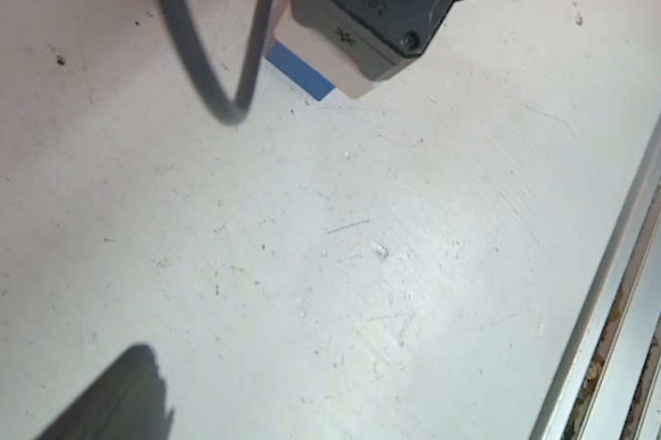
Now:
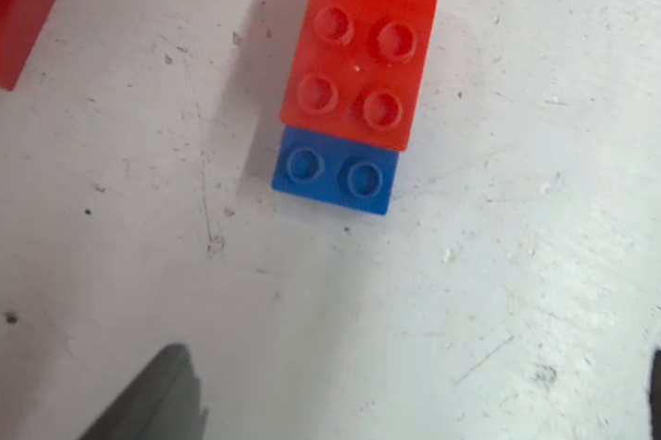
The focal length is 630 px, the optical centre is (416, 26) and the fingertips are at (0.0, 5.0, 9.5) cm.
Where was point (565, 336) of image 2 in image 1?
[399, 234]
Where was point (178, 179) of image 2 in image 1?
[200, 32]
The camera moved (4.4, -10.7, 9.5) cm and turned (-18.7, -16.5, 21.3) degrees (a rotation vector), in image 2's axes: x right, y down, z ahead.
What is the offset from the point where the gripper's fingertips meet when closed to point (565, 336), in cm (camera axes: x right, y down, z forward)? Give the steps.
Match in image 1: (399, 234)
Lens distortion: small
Corrected for the turn = (399, 234) rotated by (18.7, 16.5, -21.3) degrees = (618, -13)
Parallax in y = -13 - 336 = -349 px
Pixels from centre = -13 - 26 = -39 px
Depth = (focal length * move down - pixels from centre * move ahead) / parallax = (630 * (-10.7) - (-39) * 9.5) / (-349) = (-6741 - (-370.5)) / (-349) = -6370.5 / (-349) = 18.3 cm
Right of the camera ~ 4.3 cm
Down from the camera ~ 8.4 cm
From the fingertips = (right, down, depth) - fingertips = (4.3, 8.4, 18.3) - (0.0, 5.0, 9.5) = (4.3, 3.4, 8.8) cm
If I closed now, would that point be between the fingertips? no
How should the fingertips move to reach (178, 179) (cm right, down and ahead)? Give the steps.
Match in image 1: (200, 32)
Lens distortion: small
Corrected for the turn = (200, 32) rotated by (18.7, 16.5, -21.3) degrees = (361, -126)
Parallax in y = -126 - 179 = -305 px
Pixels from centre = -126 - 26 = -152 px
Depth = (focal length * move down - pixels from centre * move ahead) / parallax = (630 * (-10.7) - (-152) * 9.5) / (-305) = (-6741 - (-1444)) / (-305) = -5297 / (-305) = 17.4 cm
Right of the camera ~ -6.6 cm
Down from the camera ~ 4.0 cm
From the fingertips = (right, down, depth) - fingertips = (-6.6, 4.0, 17.4) - (0.0, 5.0, 9.5) = (-6.6, -1.0, 7.9) cm
If I closed now, would that point be between the fingertips? no
